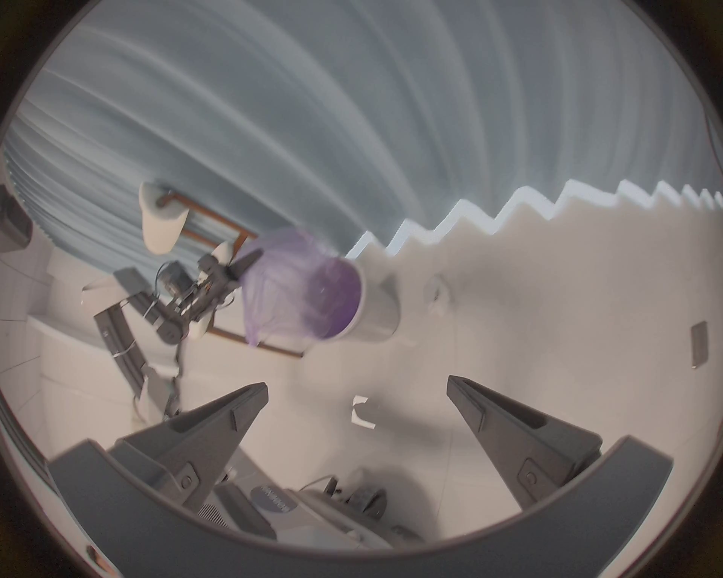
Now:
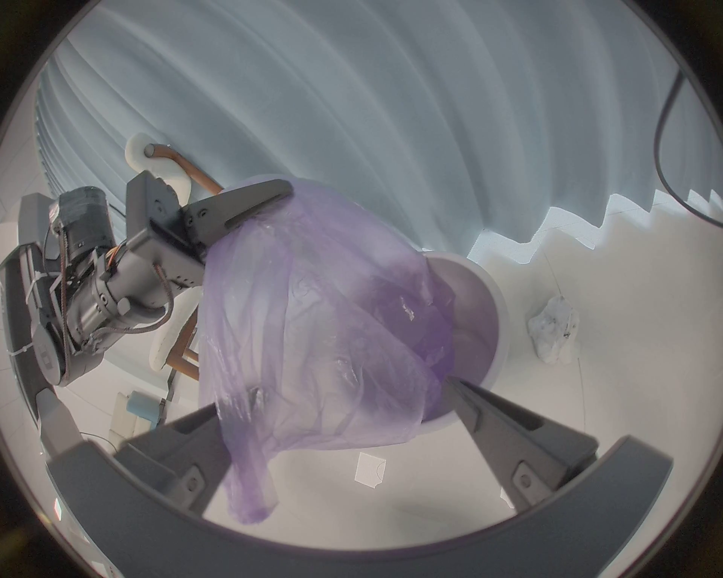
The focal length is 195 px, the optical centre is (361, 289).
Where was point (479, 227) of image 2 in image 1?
[402, 218]
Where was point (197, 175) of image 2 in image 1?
[194, 207]
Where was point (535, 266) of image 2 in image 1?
[437, 247]
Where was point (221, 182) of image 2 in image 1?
[213, 208]
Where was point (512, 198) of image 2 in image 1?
[408, 207]
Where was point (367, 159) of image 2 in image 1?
[310, 186]
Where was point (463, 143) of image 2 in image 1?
[371, 173]
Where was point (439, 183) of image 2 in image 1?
[356, 203]
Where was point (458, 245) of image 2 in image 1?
[380, 236]
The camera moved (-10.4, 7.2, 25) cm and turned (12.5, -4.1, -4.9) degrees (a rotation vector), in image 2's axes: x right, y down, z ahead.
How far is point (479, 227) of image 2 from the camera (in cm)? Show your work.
Same point in image 1: (402, 218)
Lens distortion: too large to triangulate
Depth by eye ≈ 43.6 cm
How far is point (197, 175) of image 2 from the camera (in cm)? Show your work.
Same point in image 1: (194, 207)
Lens distortion: too large to triangulate
Depth by eye ≈ 34.6 cm
